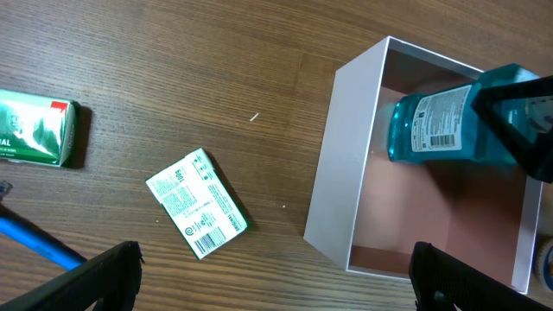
how far left or right do the fingers have to go to be in line with the green packet at pixel (39,117)
Measure in cm. Answer: Roughly 18.8 centimetres left for the green packet at pixel (39,117).
Is the bottle at pixel (438,130) sitting left or right of the fingertips? Answer: Right, as far as I can tell.
how far is the bottle at pixel (438,130) in front of gripper along the direction its pointing
Measure in cm. Answer: Something like 16.4 centimetres.
Would you need to slide right to line up with the box at pixel (460,206)? (Y/N) Answer: Y.
What is the projected distance from the fingertips to the box at pixel (460,206) along the approach direction? Measure in cm. Answer: 20.7 centimetres in the pointing direction.
